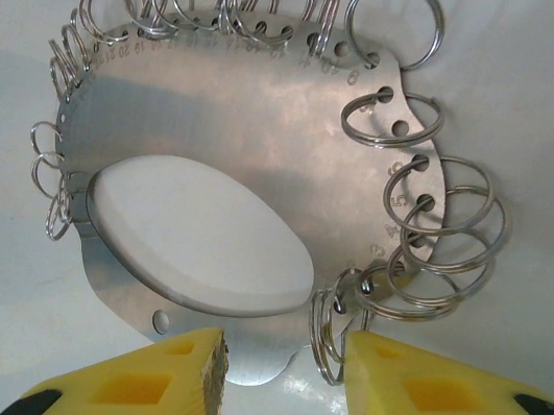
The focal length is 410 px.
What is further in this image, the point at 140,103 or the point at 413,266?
the point at 140,103

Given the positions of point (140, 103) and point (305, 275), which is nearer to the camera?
point (305, 275)

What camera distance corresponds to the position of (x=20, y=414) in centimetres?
5.9

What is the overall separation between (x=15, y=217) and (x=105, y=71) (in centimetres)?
11.2

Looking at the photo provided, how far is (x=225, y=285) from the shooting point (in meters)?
0.14

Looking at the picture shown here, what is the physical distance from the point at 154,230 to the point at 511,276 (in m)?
0.12

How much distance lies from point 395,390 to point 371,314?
41 millimetres

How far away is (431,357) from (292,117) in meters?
0.07

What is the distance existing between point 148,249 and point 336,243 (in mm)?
82

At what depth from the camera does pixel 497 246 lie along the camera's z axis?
0.09 metres

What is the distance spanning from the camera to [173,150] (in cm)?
15.2

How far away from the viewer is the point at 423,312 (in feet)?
0.33

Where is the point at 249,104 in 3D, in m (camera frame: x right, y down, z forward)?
(-0.009, -0.033, 0.131)

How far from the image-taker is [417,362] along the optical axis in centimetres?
7.4

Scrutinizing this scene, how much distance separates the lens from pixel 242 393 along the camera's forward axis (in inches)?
5.25

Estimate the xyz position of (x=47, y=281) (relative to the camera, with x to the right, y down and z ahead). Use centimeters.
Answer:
(-11.7, 3.8, 20.9)

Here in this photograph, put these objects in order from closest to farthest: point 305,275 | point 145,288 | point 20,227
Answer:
point 305,275 → point 145,288 → point 20,227

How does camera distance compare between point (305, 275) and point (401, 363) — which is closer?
point (401, 363)

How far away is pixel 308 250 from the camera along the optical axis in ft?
0.39

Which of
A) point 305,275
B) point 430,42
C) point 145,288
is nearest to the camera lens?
point 430,42

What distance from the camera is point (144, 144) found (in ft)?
0.52

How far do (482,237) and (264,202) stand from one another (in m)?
0.06

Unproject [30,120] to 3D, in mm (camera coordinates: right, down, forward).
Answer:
(-131, -46, 216)
